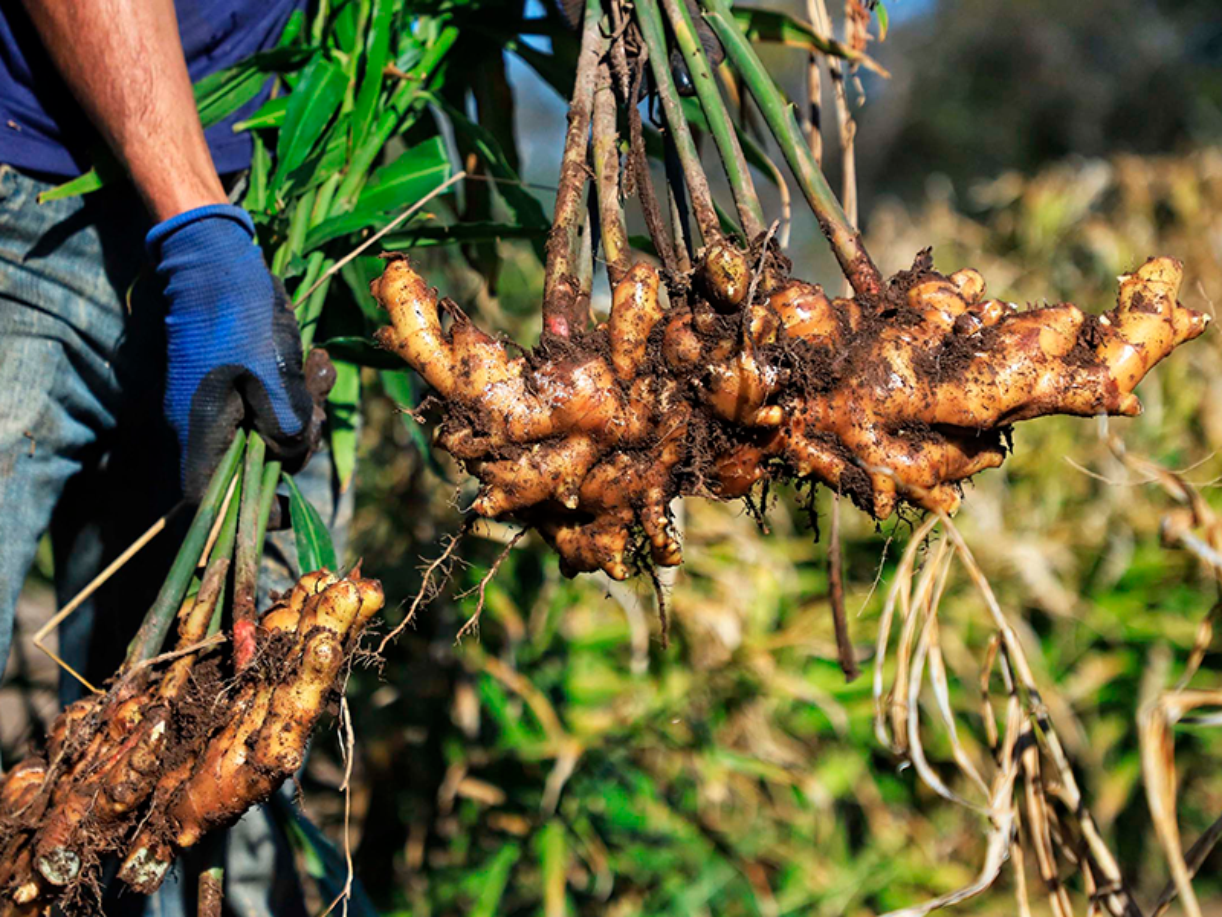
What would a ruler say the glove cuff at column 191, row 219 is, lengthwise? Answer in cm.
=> 6.9 cm.
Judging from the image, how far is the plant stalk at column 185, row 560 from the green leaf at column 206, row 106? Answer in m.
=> The distance is about 0.357 m.
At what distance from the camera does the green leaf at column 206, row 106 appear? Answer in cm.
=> Around 105.9 cm.
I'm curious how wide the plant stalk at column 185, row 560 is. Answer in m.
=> Maybe 0.013 m.
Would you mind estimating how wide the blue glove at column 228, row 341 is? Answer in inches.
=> Around 3.5 in across.
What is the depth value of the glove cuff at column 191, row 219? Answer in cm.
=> Roughly 93.3 cm.
